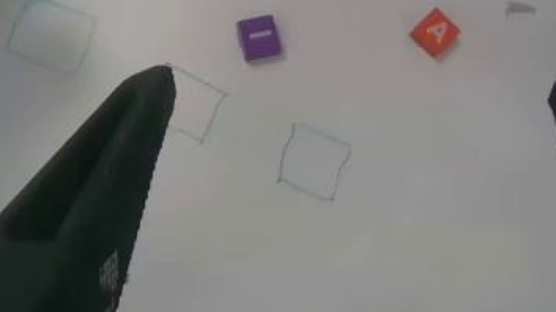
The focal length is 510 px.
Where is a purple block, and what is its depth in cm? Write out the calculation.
Pixel: (257, 30)
Opposite edges: (254, 17), (263, 57)
Apparent size = sqrt((263 - 254)^2 + (57 - 17)^2) = 41 px
True size: about 3.3 cm
Distance from the camera = focal length * true size / apparent size = 510 * 3.3 / 41 = 41.0 cm
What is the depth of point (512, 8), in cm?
46.3
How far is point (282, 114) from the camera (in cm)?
41.2
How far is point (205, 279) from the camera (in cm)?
37.8
